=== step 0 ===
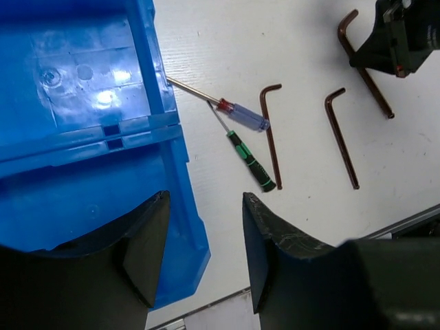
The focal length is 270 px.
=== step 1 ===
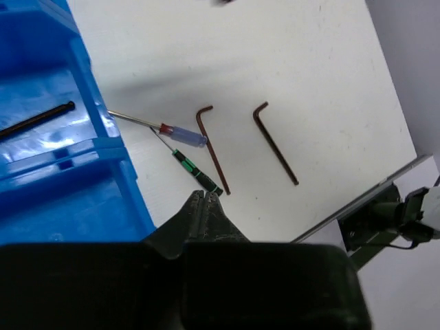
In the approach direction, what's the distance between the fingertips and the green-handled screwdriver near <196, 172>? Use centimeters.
Approx. 17.3 cm.
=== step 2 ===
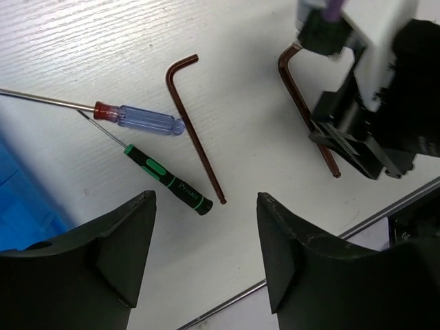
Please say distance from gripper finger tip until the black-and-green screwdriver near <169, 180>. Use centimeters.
Approx. 10.5 cm.
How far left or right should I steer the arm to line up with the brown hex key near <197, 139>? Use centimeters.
Left 1.1 cm.
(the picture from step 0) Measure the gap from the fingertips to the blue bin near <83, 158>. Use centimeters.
Approx. 11.1 cm.
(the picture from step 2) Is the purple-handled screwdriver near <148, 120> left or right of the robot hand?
Left.
